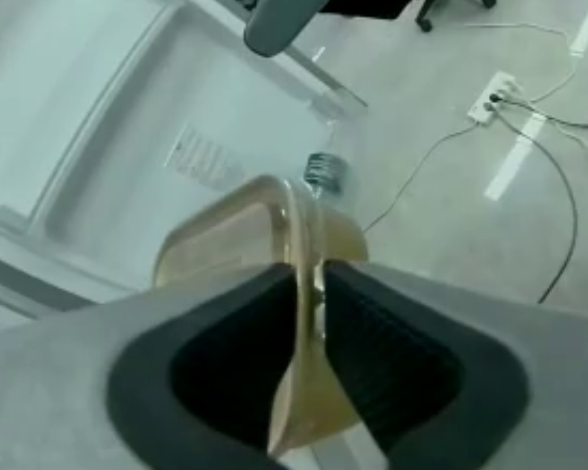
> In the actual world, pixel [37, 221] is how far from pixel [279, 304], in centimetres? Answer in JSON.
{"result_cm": 32.5}
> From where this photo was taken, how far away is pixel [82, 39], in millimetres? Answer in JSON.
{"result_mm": 304}
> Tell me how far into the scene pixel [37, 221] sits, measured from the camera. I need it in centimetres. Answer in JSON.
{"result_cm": 30.1}
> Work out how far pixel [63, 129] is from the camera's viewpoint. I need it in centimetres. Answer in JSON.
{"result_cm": 31.2}
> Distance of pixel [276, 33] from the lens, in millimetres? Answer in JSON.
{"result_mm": 137}
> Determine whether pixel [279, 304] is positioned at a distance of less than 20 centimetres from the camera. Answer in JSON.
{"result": true}
